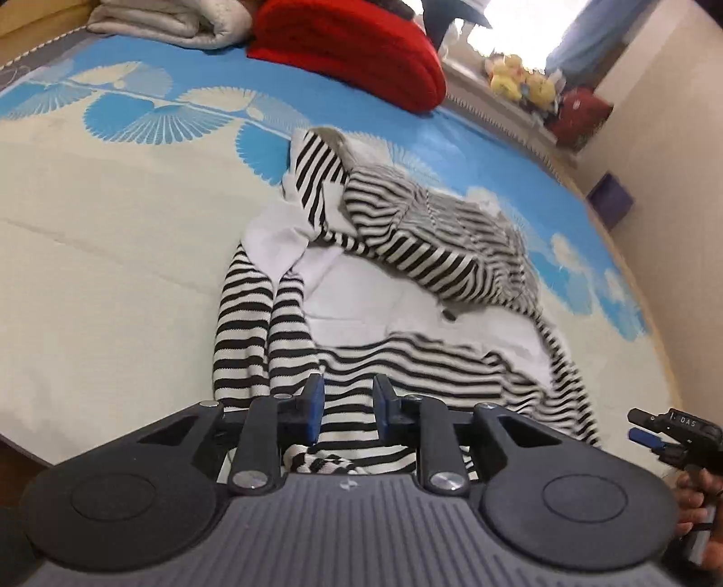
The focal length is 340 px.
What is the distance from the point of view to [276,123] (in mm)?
532

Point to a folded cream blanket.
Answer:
(176,22)

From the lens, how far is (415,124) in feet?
2.66

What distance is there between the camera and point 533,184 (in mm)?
970

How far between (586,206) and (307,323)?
4.433 ft

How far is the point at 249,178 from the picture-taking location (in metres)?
0.42

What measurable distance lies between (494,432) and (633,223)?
1702mm

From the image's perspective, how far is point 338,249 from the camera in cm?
38.4

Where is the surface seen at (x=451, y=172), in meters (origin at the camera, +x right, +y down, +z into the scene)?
(0.215, -0.300, 0.716)

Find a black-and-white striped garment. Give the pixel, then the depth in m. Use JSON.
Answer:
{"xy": [406, 253], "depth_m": 0.408}

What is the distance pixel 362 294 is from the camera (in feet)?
1.18

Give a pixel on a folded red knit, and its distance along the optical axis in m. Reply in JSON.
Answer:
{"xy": [361, 50], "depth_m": 0.690}

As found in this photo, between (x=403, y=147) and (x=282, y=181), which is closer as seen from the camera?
(x=282, y=181)

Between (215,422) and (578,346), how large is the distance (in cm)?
66.4

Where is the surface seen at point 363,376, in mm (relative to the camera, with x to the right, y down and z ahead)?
(5, 67, 299)

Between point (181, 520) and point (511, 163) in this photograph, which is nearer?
point (181, 520)

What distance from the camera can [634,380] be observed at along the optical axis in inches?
23.59

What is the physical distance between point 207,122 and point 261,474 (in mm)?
560

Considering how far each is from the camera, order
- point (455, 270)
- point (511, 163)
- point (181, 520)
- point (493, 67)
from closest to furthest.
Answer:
1. point (181, 520)
2. point (455, 270)
3. point (511, 163)
4. point (493, 67)

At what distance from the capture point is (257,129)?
0.49 metres
